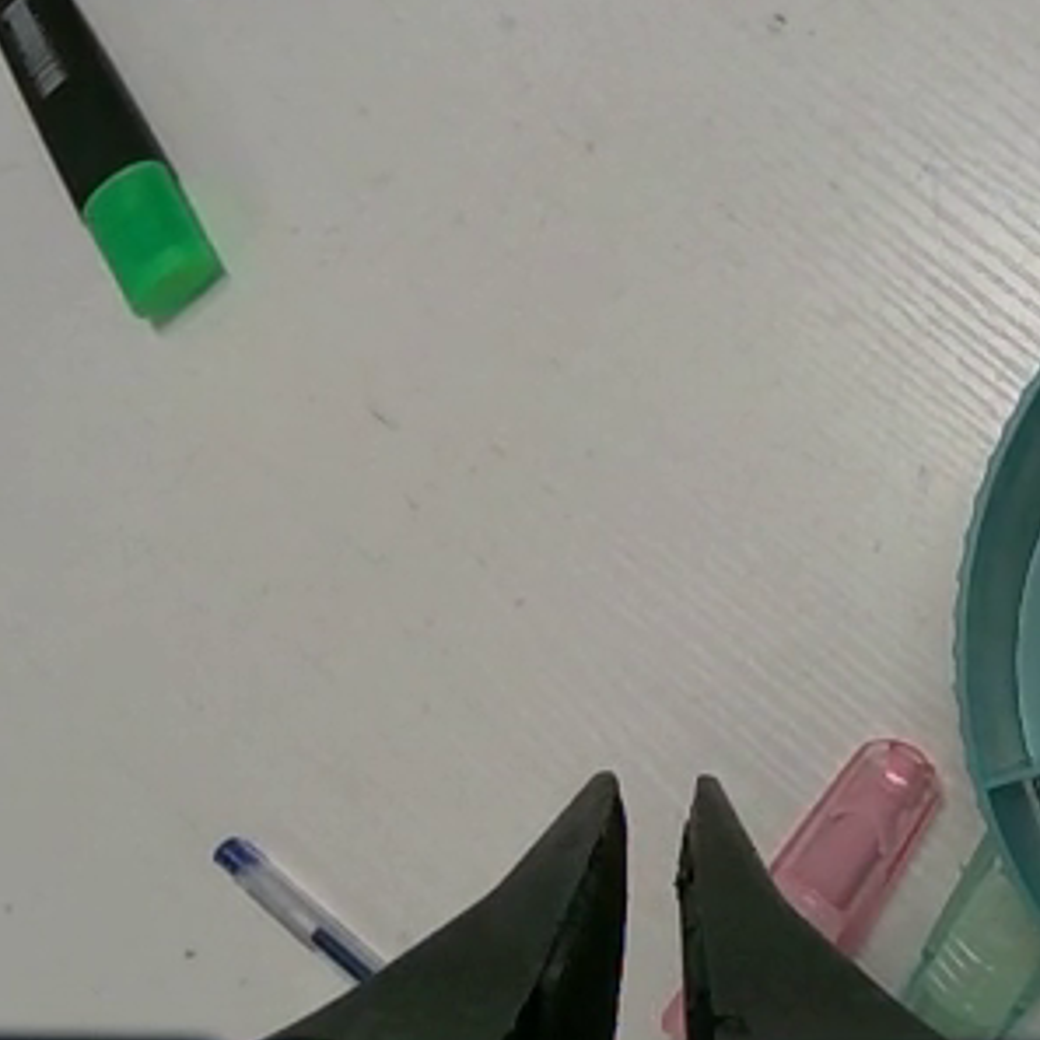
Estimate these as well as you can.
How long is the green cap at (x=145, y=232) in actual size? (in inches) 1.4 in
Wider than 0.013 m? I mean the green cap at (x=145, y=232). yes
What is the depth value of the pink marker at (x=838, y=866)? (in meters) 0.299 m
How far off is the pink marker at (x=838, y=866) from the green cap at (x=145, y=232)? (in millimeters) 238 mm
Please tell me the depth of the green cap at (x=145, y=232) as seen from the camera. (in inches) 13.8 in
